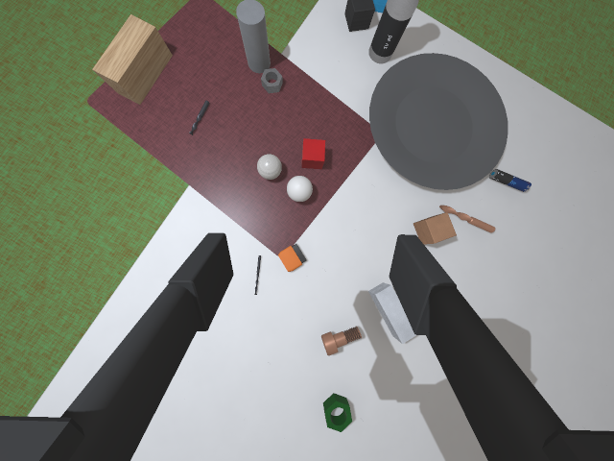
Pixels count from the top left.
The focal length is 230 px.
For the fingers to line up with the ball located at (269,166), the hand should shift 66 mm to the left.
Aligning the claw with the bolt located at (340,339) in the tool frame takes 46 mm to the right and 246 mm down.
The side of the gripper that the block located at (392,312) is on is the right.
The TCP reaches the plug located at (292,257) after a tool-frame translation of 30 mm to the left, 151 mm down and 210 mm forward.
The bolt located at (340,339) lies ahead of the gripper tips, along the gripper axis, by 133 mm.
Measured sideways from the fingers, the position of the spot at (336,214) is 43 mm to the right.
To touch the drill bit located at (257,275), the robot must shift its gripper 86 mm to the left, 175 mm down and 195 mm forward.
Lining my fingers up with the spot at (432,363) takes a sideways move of 202 mm to the right.
